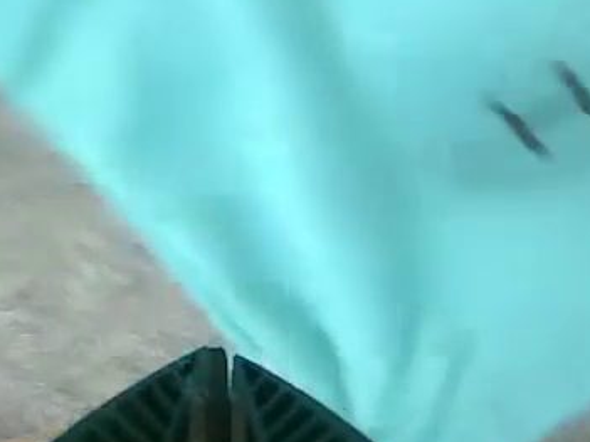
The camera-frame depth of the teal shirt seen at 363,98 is 16.3 centimetres.
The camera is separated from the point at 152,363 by 21.5 centimetres.
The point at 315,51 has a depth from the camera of 15.8 centimetres.
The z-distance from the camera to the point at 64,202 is 18.5 centimetres.
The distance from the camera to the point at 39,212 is 18.8 centimetres.
